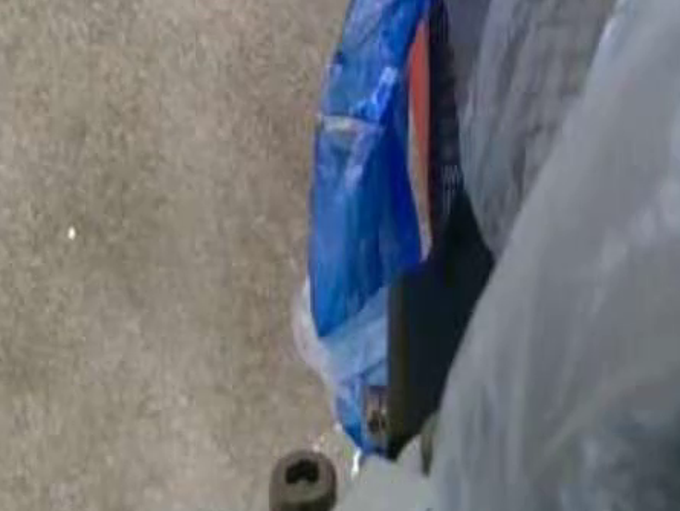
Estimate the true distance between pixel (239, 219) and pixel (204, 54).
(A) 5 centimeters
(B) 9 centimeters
(A) 5 centimeters

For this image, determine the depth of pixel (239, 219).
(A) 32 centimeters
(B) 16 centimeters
(A) 32 centimeters

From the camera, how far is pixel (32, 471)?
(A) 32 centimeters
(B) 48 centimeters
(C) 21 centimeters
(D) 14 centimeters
(A) 32 centimeters

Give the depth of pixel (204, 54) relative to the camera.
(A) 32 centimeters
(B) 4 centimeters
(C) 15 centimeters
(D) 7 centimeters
(A) 32 centimeters

